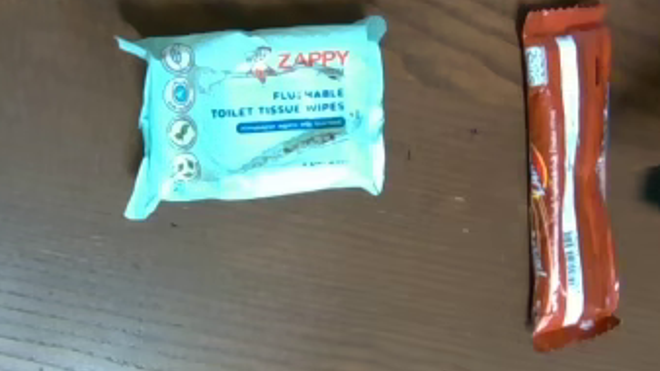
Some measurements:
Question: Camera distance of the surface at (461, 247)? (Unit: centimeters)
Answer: ~35.7 centimeters

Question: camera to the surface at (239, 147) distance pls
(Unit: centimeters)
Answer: ~27.4 centimeters

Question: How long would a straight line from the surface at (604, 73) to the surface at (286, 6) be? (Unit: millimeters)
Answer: ~182 millimeters

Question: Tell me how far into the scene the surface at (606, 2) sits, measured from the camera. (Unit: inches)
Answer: ~14.7 inches

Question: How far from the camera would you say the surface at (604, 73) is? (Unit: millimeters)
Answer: ~375 millimeters

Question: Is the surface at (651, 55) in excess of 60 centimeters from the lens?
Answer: no

